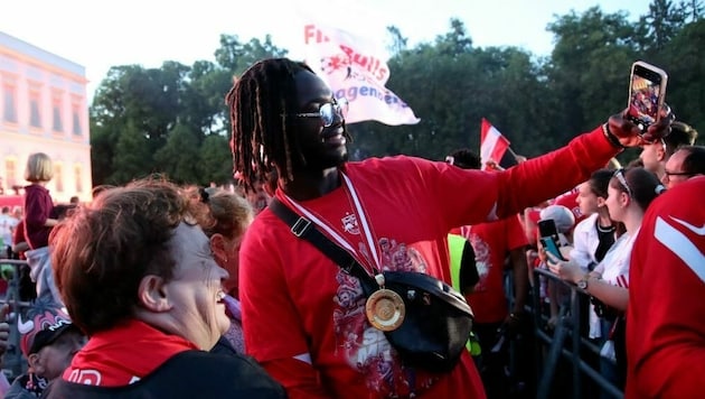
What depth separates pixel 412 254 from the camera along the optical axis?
204 centimetres

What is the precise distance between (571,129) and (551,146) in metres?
2.28

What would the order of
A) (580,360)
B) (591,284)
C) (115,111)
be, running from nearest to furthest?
(591,284)
(580,360)
(115,111)

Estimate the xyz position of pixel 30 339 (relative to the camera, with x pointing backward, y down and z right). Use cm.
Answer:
(-306, 65, -151)

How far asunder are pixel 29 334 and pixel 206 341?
78.8 inches

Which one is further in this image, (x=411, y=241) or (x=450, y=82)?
(x=450, y=82)

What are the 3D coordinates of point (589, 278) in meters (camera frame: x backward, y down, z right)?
(-3.12, 0.38, 1.13)

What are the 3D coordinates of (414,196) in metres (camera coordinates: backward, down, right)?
(-2.17, -0.01, 0.21)

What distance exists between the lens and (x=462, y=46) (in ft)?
174

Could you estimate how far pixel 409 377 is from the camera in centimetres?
195

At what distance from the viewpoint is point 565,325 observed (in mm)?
4000

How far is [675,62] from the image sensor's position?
3666cm

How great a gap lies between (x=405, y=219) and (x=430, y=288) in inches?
10.5

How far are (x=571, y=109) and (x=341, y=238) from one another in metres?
41.0

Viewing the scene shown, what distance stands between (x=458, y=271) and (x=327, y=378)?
120cm

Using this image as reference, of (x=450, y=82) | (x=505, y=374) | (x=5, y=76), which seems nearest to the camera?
(x=505, y=374)

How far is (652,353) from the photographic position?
1.49 m

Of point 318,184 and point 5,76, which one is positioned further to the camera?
point 5,76

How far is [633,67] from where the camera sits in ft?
6.64

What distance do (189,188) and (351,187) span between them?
52cm

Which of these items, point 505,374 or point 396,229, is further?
point 505,374

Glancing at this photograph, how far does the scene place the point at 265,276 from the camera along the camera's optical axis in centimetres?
200

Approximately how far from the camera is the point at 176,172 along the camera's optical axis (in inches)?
1683
